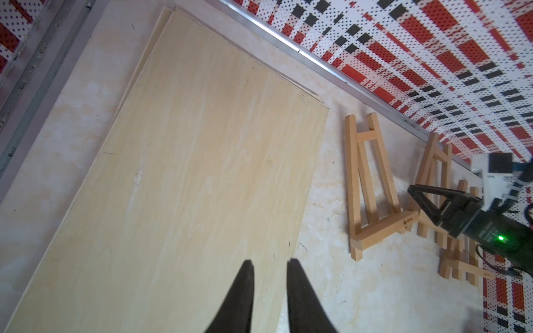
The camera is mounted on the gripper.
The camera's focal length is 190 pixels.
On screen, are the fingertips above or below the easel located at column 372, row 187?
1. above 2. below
2. below
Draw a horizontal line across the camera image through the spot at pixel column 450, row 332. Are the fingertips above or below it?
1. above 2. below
1. above
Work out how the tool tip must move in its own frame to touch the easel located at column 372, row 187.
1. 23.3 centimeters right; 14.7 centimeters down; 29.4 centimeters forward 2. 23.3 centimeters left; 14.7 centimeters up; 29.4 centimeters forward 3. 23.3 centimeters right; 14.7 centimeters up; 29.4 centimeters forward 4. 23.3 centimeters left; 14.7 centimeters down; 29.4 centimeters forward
1. 23.3 centimeters right; 14.7 centimeters down; 29.4 centimeters forward
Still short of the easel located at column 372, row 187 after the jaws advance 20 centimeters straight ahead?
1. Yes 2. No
1. Yes
